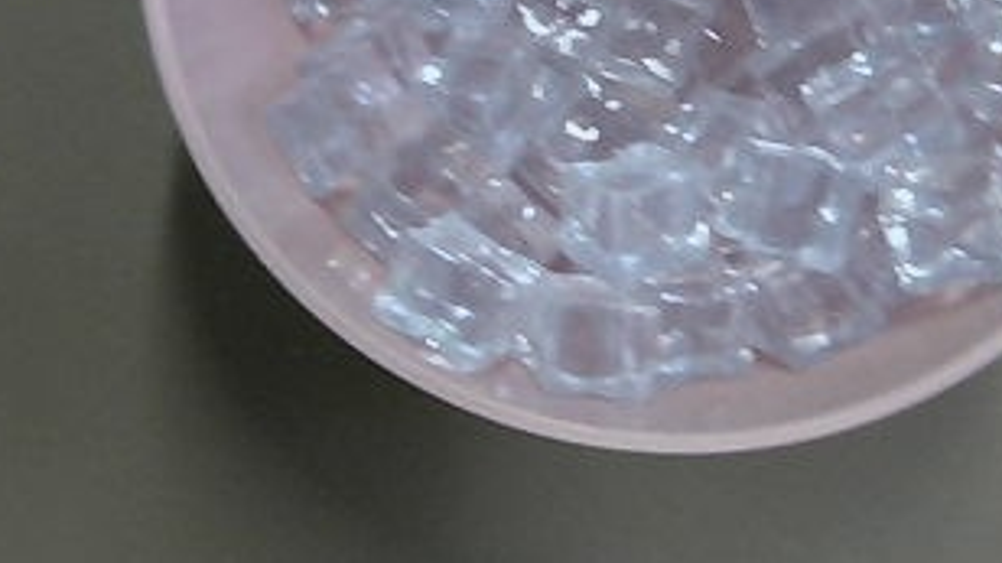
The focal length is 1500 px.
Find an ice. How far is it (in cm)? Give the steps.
Position in the image: (453, 291)
Edges: (393, 257), (516, 331)
Size in pixels = √((516 − 393)² + (331 − 257)²) = 144 px
True size ≈ 2.8 cm
Distance from the camera = focal length × true size / size in pixels = 1500 × 2.8 / 144 = 29.2 cm
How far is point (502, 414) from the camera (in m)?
0.27
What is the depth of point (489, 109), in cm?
32.0
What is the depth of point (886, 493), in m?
0.37
